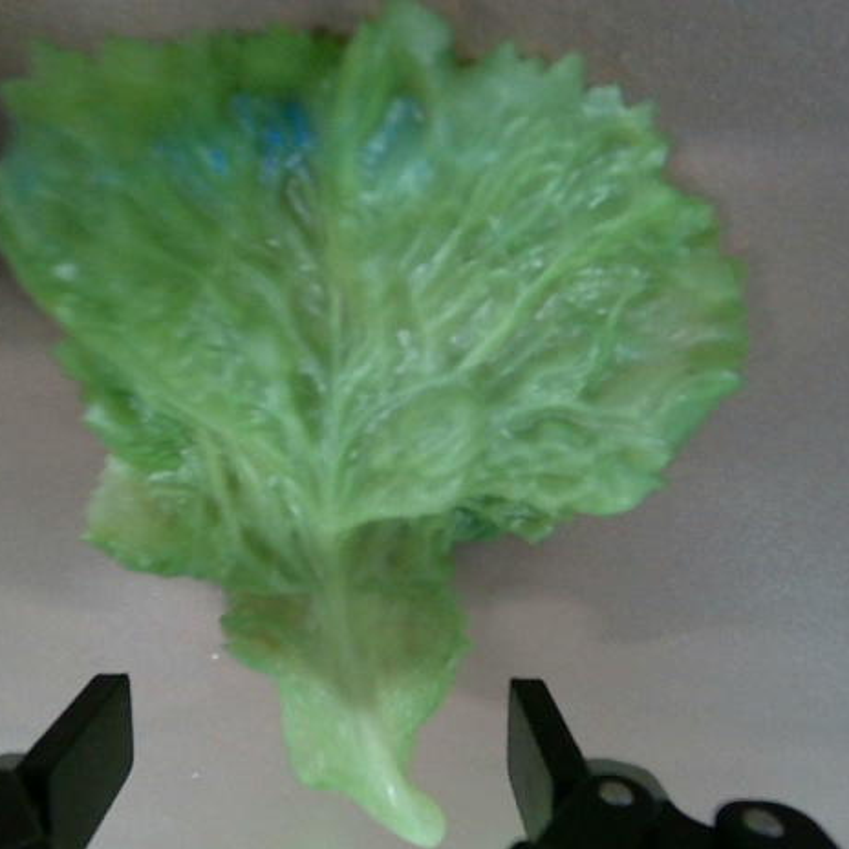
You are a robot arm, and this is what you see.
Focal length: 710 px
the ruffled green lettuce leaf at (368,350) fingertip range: 9cm.
